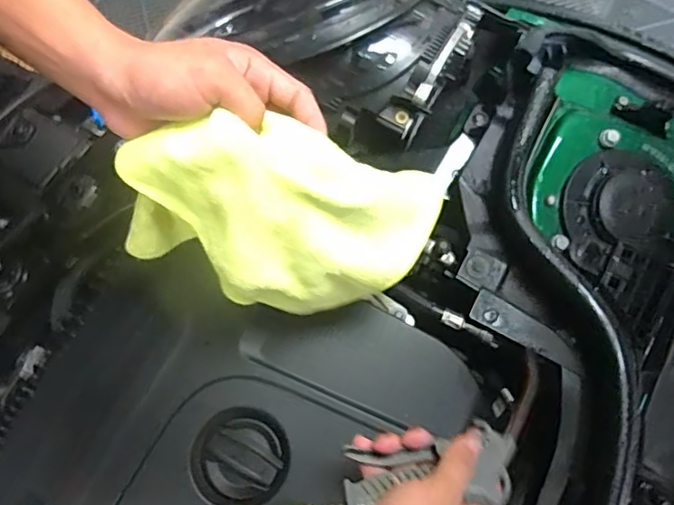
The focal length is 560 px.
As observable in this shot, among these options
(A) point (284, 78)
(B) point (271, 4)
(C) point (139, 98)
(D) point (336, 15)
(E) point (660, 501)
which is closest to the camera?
(C) point (139, 98)

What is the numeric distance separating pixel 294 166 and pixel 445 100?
16.93 inches

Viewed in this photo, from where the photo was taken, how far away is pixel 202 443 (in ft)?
1.588

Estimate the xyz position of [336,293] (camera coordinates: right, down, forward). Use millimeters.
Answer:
(0, 31, 424)

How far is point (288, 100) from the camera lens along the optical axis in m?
0.367

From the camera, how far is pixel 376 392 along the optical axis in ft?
1.637

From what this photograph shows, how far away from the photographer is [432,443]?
1.373ft

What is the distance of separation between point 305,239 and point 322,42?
25.7 centimetres

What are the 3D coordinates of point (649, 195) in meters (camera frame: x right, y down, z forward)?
(0.306, -0.056, 0.551)

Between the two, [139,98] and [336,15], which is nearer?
[139,98]

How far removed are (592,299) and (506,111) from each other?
8.85 inches

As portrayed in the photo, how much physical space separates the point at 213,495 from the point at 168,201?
25.9cm

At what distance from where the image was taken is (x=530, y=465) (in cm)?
57.8

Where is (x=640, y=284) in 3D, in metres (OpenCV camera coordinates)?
(0.282, 0.030, 0.522)

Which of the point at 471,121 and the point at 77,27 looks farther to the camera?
the point at 471,121

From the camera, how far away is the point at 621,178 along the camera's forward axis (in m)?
0.554

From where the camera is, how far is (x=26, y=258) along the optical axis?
2.104 ft

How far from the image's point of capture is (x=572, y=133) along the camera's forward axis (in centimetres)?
58.5

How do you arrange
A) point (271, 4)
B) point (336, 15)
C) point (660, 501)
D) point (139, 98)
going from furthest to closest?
point (271, 4) > point (336, 15) > point (660, 501) > point (139, 98)

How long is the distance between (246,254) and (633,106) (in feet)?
1.534

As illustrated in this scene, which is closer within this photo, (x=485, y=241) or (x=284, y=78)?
(x=284, y=78)

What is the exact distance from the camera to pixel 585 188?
22.03 inches

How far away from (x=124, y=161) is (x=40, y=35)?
0.087 metres
